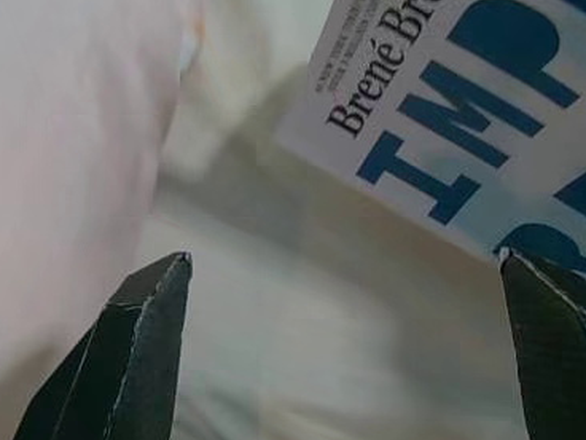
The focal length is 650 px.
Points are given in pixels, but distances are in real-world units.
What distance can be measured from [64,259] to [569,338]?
0.494 feet

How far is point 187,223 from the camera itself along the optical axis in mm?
293

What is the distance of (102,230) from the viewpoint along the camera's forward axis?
213 mm

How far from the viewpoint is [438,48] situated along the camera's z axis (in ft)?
0.631

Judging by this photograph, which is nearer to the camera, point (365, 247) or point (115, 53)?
point (115, 53)

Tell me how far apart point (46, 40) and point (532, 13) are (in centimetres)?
15.0

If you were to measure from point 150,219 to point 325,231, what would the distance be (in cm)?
8.2

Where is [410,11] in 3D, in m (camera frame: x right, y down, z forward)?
(0.034, -0.061, 0.187)

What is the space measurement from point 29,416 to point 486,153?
174mm

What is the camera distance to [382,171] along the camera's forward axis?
0.801 ft

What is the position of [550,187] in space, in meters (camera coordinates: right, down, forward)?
(0.082, -0.011, 0.211)

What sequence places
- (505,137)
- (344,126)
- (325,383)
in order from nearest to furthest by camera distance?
(505,137) → (344,126) → (325,383)

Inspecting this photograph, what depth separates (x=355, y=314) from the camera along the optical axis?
286 millimetres

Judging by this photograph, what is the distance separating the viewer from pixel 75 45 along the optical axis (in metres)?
0.217

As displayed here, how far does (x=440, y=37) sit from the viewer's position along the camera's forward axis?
0.621ft

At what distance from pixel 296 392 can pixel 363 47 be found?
0.469 ft

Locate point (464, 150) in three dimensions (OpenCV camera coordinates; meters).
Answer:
(0.057, -0.023, 0.217)

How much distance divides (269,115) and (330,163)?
0.370 ft

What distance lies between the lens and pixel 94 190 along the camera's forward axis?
211mm

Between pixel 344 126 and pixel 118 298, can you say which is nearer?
pixel 118 298

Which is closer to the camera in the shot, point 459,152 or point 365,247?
point 459,152

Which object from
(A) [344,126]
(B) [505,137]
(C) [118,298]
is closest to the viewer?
(C) [118,298]

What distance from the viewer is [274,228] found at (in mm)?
303
